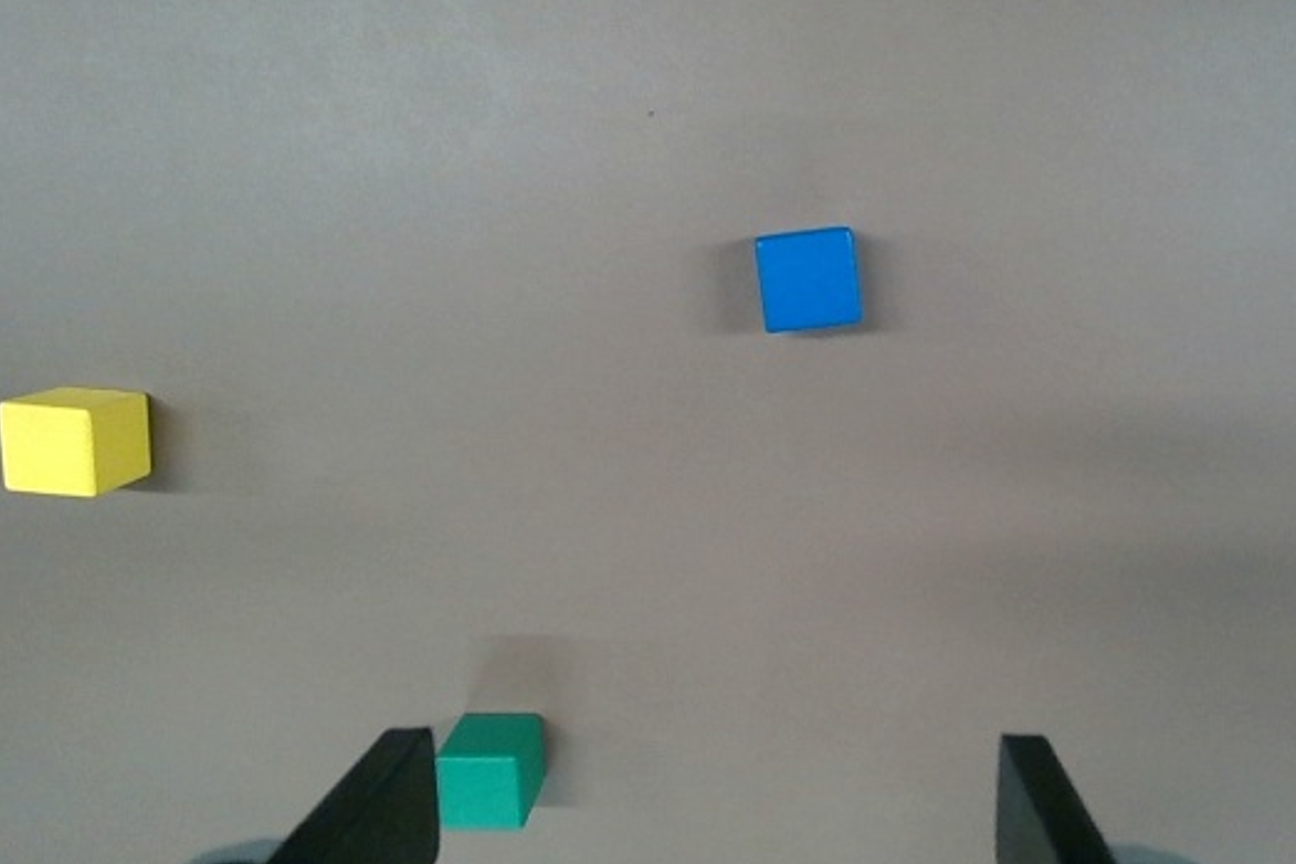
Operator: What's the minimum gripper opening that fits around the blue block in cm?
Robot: Looks like 5.2 cm.
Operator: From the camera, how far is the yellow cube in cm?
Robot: Estimated at 50.9 cm.
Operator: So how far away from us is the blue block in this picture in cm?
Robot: Somewhere near 49.0 cm.
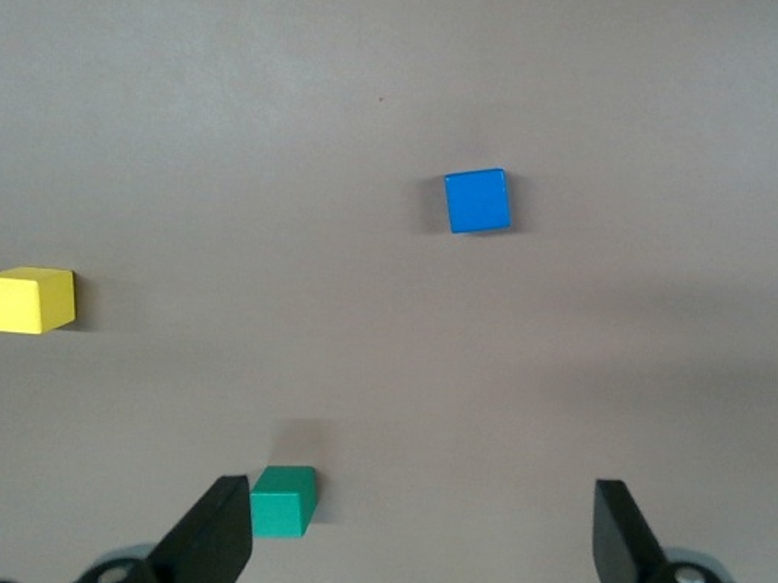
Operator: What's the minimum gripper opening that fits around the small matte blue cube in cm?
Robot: Looks like 5.2 cm.
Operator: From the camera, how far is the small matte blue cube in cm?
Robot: Estimated at 49.0 cm.
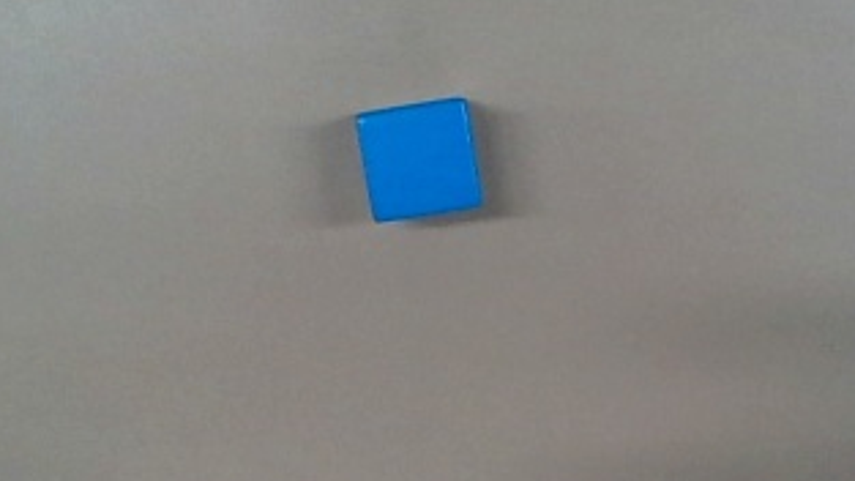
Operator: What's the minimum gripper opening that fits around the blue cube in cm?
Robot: Looks like 5.5 cm.
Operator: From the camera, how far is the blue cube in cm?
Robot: Estimated at 47.3 cm.
